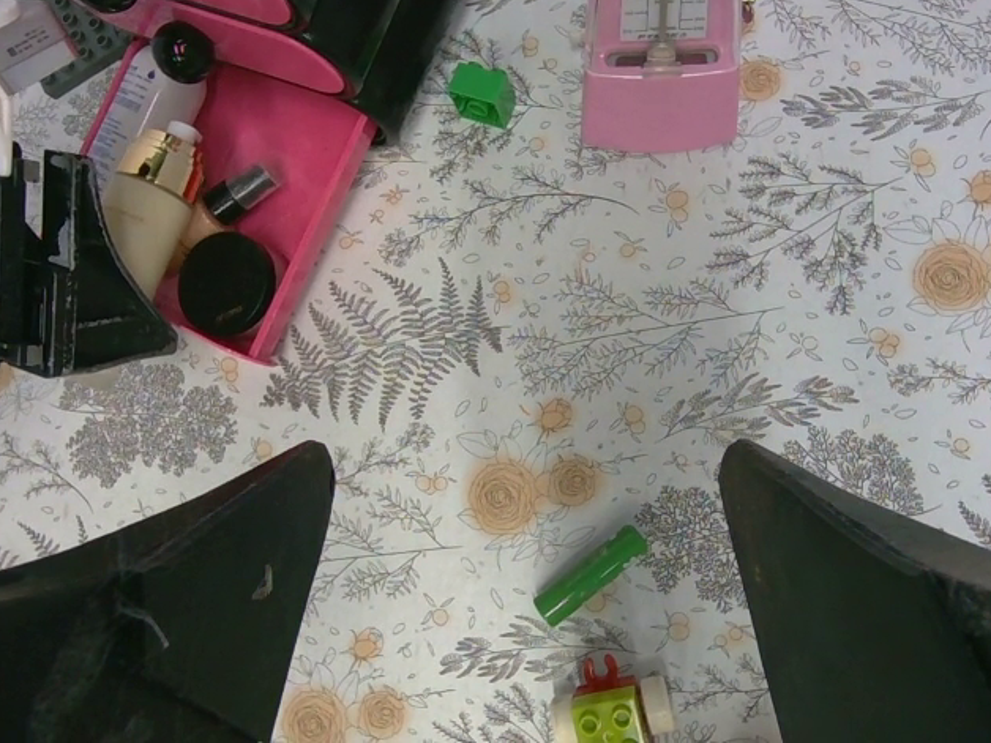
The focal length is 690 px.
Determine the axial distance between the fingertips and the green brick @ [482, 97]. [metres] 0.299 m
Does the hand's line of travel pass the green brick @ [482, 97] at a distance of 0.04 m or less? Write 1 for yes and 0 for no. 0
